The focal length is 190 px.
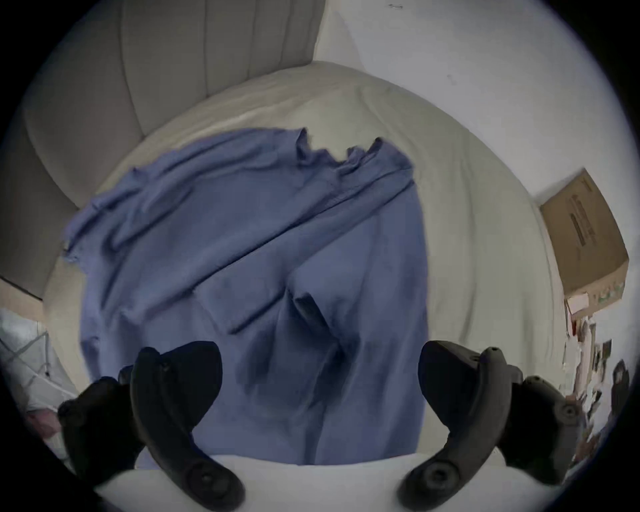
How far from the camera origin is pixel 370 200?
0.182m

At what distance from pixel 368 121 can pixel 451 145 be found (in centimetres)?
26.5

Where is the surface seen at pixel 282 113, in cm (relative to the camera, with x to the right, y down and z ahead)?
(-5.8, -22.3, 23.6)

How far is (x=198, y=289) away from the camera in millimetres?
123

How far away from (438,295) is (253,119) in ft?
1.073

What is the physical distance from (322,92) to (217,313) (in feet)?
1.442

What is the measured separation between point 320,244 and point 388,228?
74 millimetres

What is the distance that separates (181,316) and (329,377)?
0.120 metres

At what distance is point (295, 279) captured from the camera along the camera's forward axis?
138 millimetres

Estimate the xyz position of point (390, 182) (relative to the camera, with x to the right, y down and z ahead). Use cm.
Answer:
(8.1, -8.6, 19.9)

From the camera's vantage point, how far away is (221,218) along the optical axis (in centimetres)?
14.6

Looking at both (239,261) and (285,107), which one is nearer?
(239,261)

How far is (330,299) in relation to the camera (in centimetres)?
13.6

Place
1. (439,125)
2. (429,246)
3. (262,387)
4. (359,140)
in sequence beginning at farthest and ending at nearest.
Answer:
(439,125)
(359,140)
(429,246)
(262,387)

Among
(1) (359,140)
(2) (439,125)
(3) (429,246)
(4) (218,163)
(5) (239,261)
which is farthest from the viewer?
(2) (439,125)

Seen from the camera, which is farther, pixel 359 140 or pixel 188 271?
pixel 359 140

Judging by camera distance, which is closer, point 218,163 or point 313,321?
point 313,321

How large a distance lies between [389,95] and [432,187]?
428 mm

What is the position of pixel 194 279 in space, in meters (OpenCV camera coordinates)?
(-0.095, 0.017, 0.123)

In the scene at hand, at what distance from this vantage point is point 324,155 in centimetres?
19.9

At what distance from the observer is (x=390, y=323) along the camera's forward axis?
0.142 m

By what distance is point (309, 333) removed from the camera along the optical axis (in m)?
0.128

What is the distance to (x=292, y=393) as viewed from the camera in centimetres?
11.0
